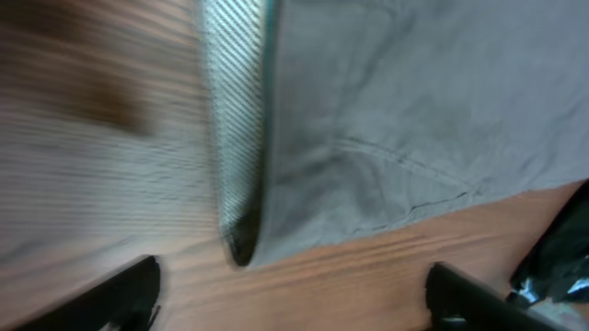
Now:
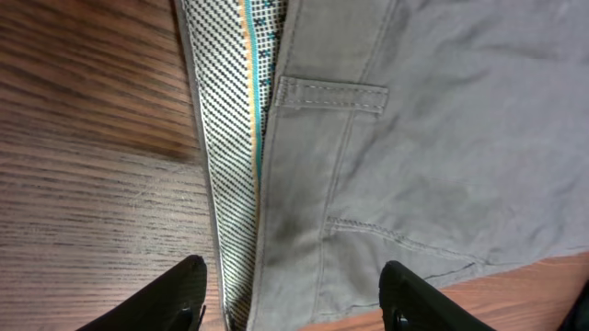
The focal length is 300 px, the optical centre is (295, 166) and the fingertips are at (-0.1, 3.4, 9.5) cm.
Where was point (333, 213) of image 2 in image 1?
[340, 130]
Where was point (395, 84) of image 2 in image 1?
out of view
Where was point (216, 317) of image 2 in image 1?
[210, 240]
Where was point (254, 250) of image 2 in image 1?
[261, 166]
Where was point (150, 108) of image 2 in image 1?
out of view
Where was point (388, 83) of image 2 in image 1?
out of view
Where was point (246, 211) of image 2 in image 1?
[251, 118]
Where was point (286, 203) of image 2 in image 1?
[293, 112]
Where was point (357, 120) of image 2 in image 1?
[373, 17]
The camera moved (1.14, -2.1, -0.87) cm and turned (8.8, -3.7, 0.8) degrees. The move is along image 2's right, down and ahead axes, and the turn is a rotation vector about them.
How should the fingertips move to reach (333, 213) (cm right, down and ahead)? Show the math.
Same point in image 1: (340, 130)
Lens distortion: small
With the camera's turn undone = (340, 130) rotated by (-8.8, 3.7, -0.8) degrees = (360, 175)
Parallax in y = 175 − 213 = -38 px
Pixels from centre = 175 − 166 = 9 px
Depth = (focal length × move down − pixels from centre × move ahead) / parallax = (300 × (-2.1) − 9 × (-0.87)) / (-38) = (-630 − (-7.83)) / (-38) = -622.17 / (-38) = 16.4 cm
Right of the camera = (x − centre x) × depth / focal length = (333 − 295) × 16.4 / 300 = 2.1 cm
Down from the camera = (y − centre y) × depth / focal length = (213 − 166) × 16.4 / 300 = 2.6 cm
Offset = (right, down, depth) − fingertips = (2.1, 2.6, 16.4) − (-0.1, 3.4, 9.5) = (2.2, -0.8, 6.9) cm
Is that point where the fingertips would close? no
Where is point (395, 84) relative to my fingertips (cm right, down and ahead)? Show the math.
Same point in image 1: out of view, so can't triangulate
Depth ≈ 13.5 cm
Right of the camera = (x − centre x) × depth / focal length = (395 − 295) × 13.5 / 300 = 4.5 cm
Down from the camera = (y − centre y) × depth / focal length = (84 − 166) × 13.5 / 300 = -3.7 cm
Offset = (right, down, depth) − fingertips = (4.5, -3.7, 13.5) − (-0.1, 3.4, 9.5) = (4.6, -7.1, 4.0) cm
Is that point where the fingertips would close? no
